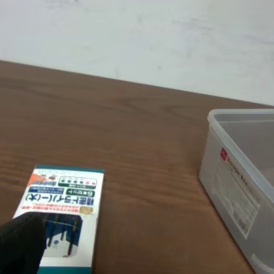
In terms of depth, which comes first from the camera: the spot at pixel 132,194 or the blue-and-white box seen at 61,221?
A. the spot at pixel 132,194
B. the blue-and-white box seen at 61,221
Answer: B.
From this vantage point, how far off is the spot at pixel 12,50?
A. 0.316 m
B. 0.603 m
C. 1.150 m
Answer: B.
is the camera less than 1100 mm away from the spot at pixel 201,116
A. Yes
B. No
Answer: A.
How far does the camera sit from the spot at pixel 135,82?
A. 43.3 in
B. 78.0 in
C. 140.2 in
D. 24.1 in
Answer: D.
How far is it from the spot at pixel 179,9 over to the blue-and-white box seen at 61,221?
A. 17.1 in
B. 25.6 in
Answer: A.
